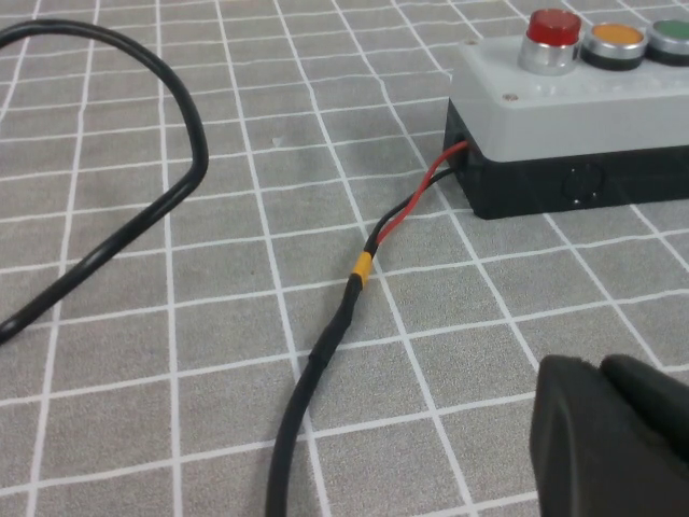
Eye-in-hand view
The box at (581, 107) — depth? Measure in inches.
11.9 inches

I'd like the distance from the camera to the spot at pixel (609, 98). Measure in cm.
30.2 centimetres

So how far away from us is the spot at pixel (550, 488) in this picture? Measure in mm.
106 millimetres

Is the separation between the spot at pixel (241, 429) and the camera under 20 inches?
yes

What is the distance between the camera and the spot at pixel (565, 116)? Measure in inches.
11.9 inches

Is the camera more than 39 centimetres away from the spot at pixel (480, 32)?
yes

